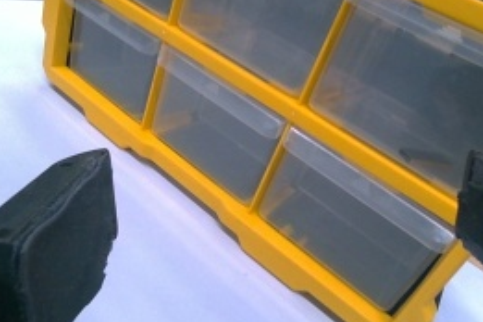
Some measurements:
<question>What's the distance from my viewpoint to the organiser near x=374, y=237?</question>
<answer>Depth: 0.251 m.</answer>
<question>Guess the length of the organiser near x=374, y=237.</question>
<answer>I'd guess 0.110 m.</answer>
